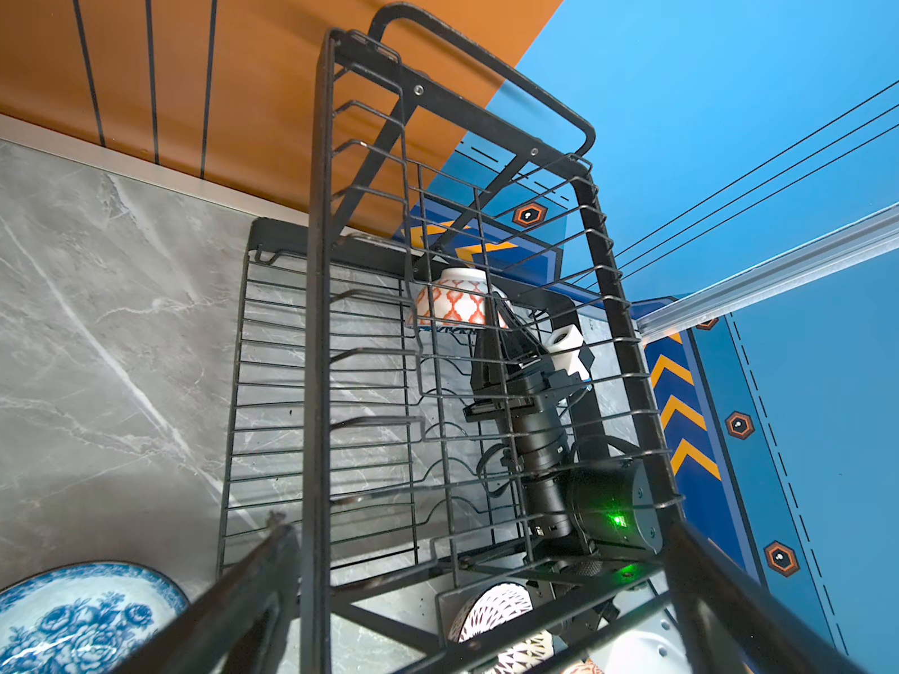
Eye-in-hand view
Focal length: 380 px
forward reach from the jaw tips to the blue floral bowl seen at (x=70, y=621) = 0.07 meters
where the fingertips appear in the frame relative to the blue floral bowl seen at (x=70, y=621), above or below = above
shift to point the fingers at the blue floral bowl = left: 0.25 meters; down: 0.16 meters
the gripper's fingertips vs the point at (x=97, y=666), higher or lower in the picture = higher
